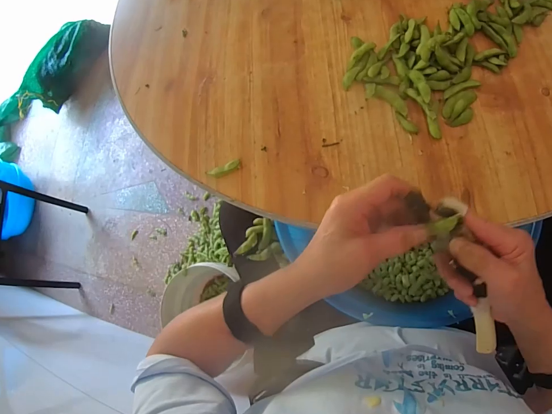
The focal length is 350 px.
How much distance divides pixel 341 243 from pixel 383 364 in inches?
5.71

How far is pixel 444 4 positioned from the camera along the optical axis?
1.238 feet

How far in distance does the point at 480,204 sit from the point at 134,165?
1420 millimetres

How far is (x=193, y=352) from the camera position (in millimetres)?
323

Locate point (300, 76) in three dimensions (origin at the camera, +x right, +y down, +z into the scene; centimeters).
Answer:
(2.5, -16.2, 41.8)

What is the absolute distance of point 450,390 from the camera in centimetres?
24.8

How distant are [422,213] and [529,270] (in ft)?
0.352

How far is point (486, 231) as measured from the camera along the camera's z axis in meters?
0.248

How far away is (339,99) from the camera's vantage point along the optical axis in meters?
0.396

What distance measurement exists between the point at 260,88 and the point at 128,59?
0.280m

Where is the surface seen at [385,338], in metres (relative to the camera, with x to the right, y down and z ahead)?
(0.126, 0.161, 0.387)

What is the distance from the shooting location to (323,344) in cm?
43.9

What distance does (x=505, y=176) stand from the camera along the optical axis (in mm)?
317

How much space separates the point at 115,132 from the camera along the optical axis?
1.524 m

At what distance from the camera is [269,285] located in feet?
1.013

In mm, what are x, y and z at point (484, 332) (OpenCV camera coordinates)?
(205, 132, 292)

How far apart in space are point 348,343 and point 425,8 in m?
0.456
